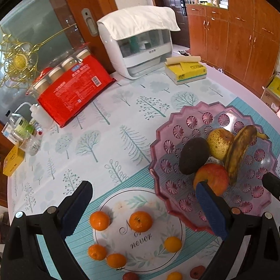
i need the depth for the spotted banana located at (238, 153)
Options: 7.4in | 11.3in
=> 7.4in
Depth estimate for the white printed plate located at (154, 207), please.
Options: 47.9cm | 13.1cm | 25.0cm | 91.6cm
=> 25.0cm
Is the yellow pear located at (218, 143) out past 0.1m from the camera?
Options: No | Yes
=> Yes
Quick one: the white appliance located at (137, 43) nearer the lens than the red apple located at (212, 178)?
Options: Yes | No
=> No
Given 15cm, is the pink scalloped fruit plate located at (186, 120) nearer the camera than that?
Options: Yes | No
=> No
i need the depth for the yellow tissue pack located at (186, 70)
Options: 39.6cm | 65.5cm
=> 39.6cm
